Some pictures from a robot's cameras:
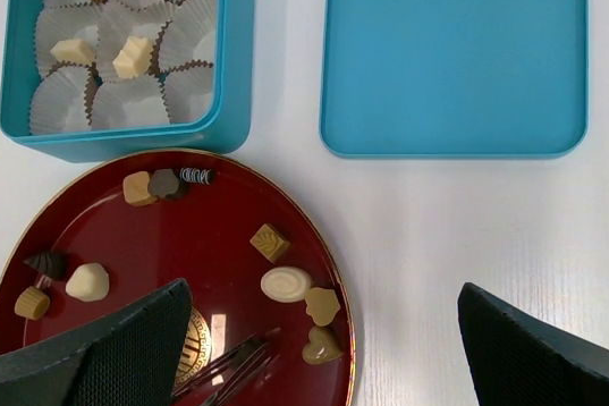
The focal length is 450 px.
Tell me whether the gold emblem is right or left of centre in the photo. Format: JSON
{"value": "left"}
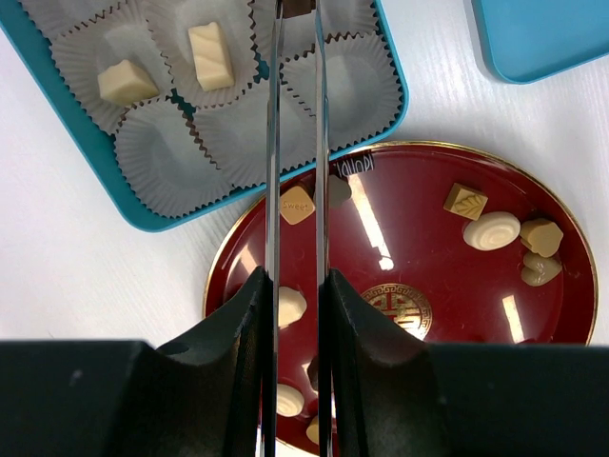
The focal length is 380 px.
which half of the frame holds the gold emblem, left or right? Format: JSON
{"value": "right"}
